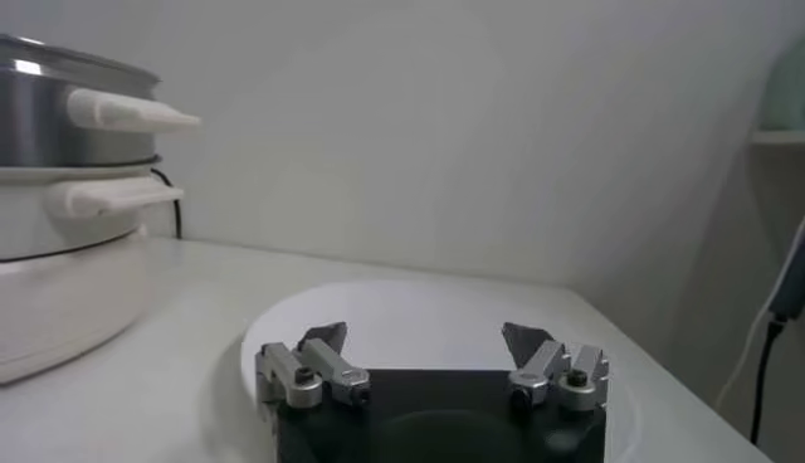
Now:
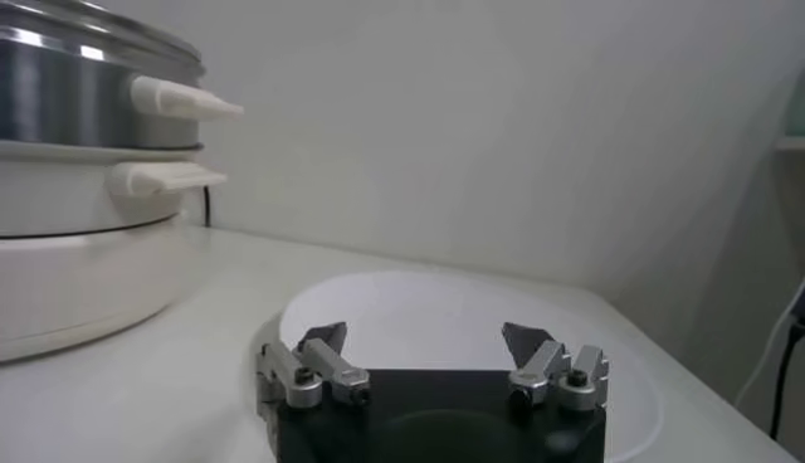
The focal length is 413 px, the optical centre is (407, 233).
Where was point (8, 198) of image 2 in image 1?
out of view
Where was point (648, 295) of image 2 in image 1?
[629, 294]
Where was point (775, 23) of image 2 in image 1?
[746, 20]
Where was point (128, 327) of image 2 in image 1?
[81, 354]
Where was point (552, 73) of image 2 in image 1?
[527, 73]
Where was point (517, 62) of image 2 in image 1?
[491, 62]
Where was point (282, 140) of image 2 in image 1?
[253, 147]
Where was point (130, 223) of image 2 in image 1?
[74, 245]
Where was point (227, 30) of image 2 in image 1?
[191, 35]
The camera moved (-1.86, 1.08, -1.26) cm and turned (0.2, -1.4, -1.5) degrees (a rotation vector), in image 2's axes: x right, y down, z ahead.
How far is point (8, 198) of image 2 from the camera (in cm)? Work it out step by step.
Same point in image 1: out of view, so can't triangulate
Depth ≈ 23.9 cm
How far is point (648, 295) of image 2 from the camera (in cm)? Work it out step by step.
Same point in image 1: (629, 294)
Lens distortion: small
Without the rotation = (629, 294) rotated by (-0.2, 1.4, 1.5) degrees = (641, 302)
Disparity in x = 641 − 648 = -7 px, too small to triangulate
Depth ≈ 67.0 cm
